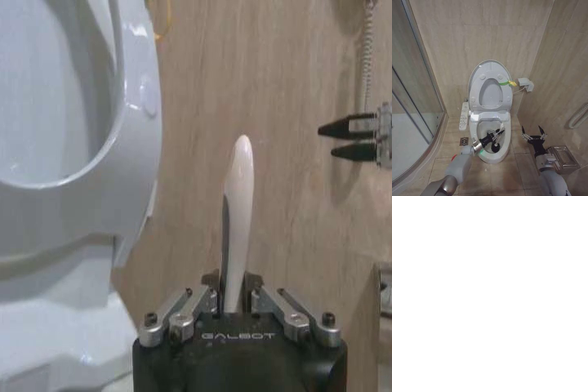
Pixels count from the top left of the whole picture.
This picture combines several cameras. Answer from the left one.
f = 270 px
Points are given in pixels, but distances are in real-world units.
So how far is pixel (290, 268) from pixel (179, 129)?
Approx. 43.4 cm
how far away is pixel (138, 216) from pixel (306, 142)
Approx. 42.6 cm
Q: distance between pixel (40, 280) and pixel (146, 127)?
Approx. 20.8 cm
Which is the more distant of pixel (179, 129) and pixel (146, 127)?
Pixel (179, 129)
